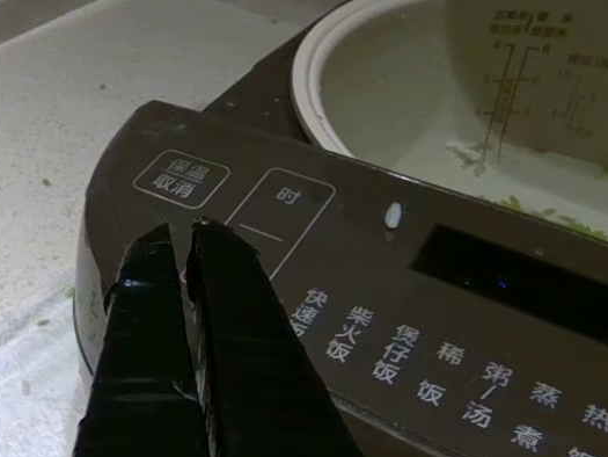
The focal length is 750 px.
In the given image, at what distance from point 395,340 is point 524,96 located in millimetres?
295

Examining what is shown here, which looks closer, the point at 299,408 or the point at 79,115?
the point at 299,408

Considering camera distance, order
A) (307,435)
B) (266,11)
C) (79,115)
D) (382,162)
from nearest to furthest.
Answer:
(307,435) → (382,162) → (79,115) → (266,11)

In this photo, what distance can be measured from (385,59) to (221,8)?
424 mm

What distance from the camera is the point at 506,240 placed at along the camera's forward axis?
0.629ft

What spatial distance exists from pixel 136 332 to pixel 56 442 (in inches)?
10.55

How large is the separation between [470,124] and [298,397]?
0.358 m

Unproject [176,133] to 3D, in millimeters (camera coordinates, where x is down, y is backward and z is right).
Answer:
(-27, -214, -37)

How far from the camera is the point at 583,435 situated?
6.12 inches

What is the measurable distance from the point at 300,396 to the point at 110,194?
11.7 centimetres

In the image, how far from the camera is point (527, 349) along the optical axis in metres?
0.169

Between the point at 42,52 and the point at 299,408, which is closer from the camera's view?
the point at 299,408

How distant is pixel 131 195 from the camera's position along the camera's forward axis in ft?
0.638

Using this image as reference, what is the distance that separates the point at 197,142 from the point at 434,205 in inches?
2.60

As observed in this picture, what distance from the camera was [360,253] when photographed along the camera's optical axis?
186 mm

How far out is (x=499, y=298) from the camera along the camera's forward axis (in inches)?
7.04

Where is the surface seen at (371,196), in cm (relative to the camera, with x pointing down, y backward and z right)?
(-0.8, -20.0, 1.6)

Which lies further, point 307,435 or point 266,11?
point 266,11

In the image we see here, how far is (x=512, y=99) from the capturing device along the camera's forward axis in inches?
17.05

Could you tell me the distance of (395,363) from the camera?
0.164 m

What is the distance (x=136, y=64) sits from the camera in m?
0.654

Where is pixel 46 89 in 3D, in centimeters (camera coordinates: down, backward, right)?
(-11.8, -60.6, -21.7)

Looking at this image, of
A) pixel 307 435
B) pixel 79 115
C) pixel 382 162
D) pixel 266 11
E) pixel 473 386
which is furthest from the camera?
pixel 266 11
